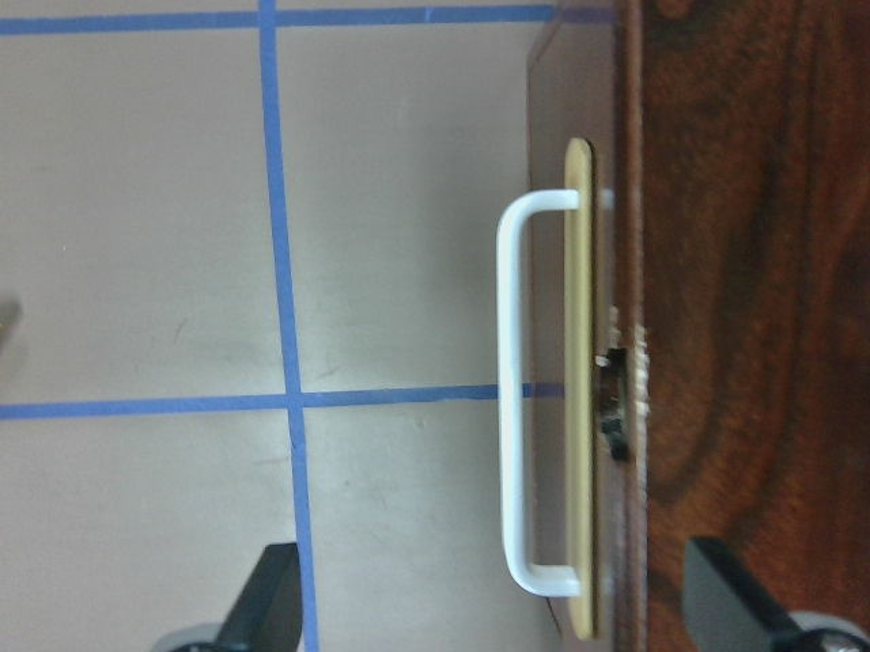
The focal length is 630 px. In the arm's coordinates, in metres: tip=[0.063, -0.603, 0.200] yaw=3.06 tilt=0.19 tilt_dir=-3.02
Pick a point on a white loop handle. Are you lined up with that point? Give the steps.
White loop handle: pixel (541, 580)
Spot straight below the gripper: (396, 403)
Error right in the image: about 0.054 m
Error up in the image: about -0.067 m
Image right, in the arm's axes = (cos(yaw), sin(yaw)) = (cos(3.06), sin(3.06)) = (-0.997, 0.082)
Image up, in the arm's axes = (-sin(yaw), cos(yaw)) = (-0.082, -0.997)
Move = error right * image right + error up * image up = 0.054 * (-0.997, 0.082) + (-0.067) * (-0.082, -0.997) = (-0.048, 0.071) m
Target = tip + move = (0.063, -0.603) + (-0.048, 0.071) = (0.015, -0.532) m
Distance to move = sqrt((-0.048)^2 + 0.071^2) = 0.086 m
Lined up (within 0.02 m)? 0.086 >= 0.02, so no
